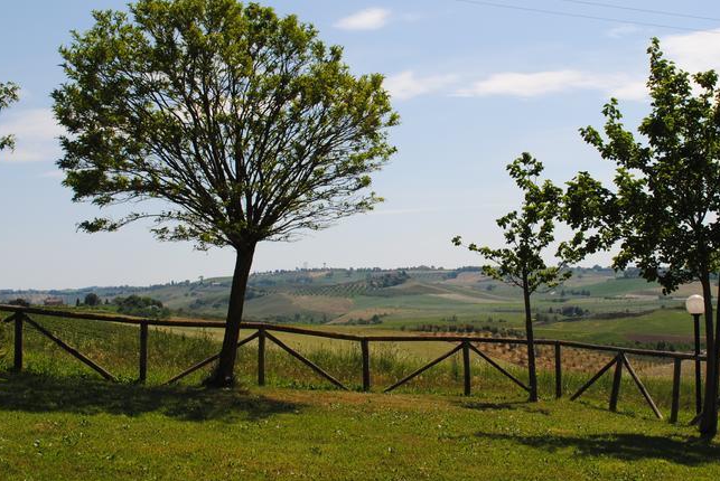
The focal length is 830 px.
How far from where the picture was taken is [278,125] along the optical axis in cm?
2336

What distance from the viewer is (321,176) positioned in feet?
79.3

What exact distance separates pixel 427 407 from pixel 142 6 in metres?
13.2

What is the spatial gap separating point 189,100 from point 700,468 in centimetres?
1578

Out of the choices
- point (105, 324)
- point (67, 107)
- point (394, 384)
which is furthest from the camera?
point (105, 324)

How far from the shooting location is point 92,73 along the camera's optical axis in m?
22.4

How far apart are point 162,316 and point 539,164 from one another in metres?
55.7

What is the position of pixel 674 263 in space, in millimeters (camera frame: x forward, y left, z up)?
(19311, -7529, -555)

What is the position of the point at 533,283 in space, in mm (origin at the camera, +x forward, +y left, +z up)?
(25879, -5498, -1364)

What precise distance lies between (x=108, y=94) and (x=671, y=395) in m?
20.4

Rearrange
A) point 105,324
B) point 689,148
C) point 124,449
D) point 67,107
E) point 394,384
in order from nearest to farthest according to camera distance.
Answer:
point 124,449 < point 689,148 < point 67,107 < point 394,384 < point 105,324

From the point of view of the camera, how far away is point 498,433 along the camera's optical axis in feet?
60.0

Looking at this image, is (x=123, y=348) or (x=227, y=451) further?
(x=123, y=348)

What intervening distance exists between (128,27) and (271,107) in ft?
14.2

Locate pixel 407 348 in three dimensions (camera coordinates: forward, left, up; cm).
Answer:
(4206, -241, -546)

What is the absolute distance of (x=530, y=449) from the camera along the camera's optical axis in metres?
16.5

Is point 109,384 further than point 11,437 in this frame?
Yes

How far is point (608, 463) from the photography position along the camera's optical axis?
50.2ft

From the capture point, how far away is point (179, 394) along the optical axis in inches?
838

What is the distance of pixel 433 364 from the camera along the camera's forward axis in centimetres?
2643

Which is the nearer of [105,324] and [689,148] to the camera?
[689,148]

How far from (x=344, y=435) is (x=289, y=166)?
9.10 m

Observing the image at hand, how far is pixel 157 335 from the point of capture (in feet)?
114
